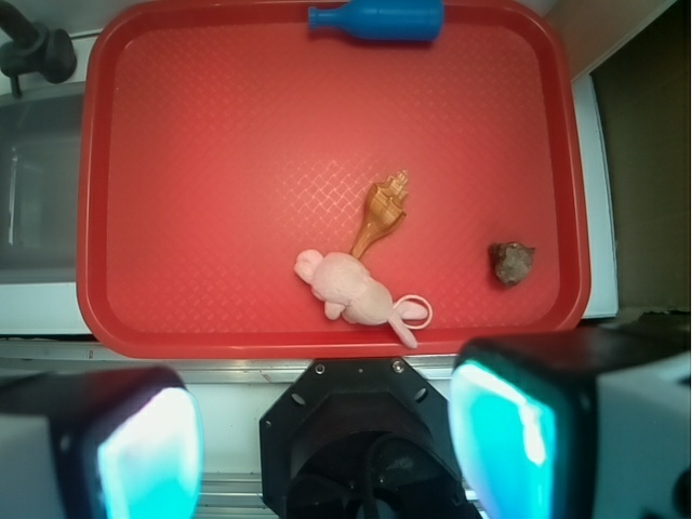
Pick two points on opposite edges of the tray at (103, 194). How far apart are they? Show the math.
True span: about 40.4 cm
Opposite edges: (80, 179), (582, 179)
Apparent span = 582 - 80 = 502 px
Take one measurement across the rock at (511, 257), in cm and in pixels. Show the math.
True span: about 3.3 cm
Opposite edges: (511, 242), (511, 287)
Apparent span = 287 - 242 = 45 px
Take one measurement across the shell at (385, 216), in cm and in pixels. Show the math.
True span: about 2.9 cm
Opposite edges: (364, 210), (401, 221)
Apparent span = sqrt((401 - 364)^2 + (221 - 210)^2) = 39 px
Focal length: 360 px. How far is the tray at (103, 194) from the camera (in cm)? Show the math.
Depth = focal length * true span / apparent span = 360 * 40.4 / 502 = 29.0 cm
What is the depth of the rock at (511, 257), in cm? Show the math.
Depth = focal length * true span / apparent span = 360 * 3.3 / 45 = 26.4 cm
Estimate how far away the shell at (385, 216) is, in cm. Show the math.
Depth = focal length * true span / apparent span = 360 * 2.9 / 39 = 26.8 cm
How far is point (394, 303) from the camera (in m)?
0.274
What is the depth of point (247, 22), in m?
0.293
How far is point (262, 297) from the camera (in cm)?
28.1
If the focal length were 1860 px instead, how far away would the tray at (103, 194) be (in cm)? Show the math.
Depth = focal length * true span / apparent span = 1860 * 40.4 / 502 = 149.7 cm
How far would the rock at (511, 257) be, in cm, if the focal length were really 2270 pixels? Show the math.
Depth = focal length * true span / apparent span = 2270 * 3.3 / 45 = 166.5 cm
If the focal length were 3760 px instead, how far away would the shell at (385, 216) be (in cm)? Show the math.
Depth = focal length * true span / apparent span = 3760 * 2.9 / 39 = 279.6 cm
